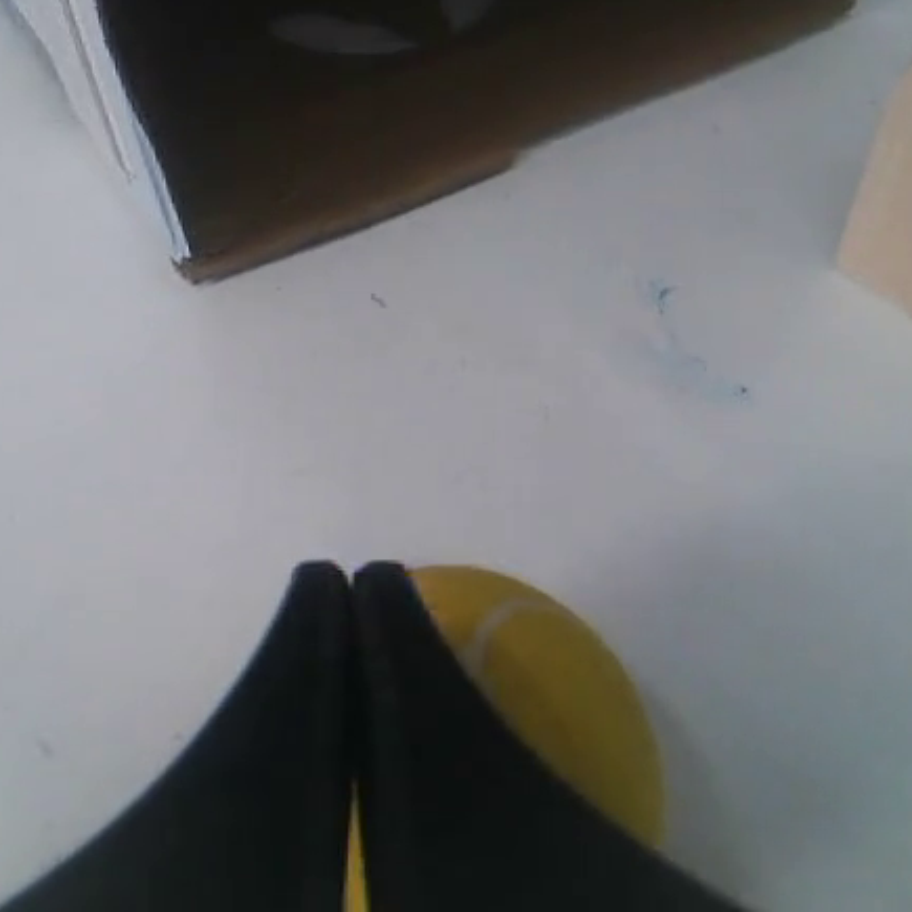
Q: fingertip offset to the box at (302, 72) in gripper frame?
1.2 cm left, 4.1 cm up and 26.2 cm forward to reach the box at (302, 72).
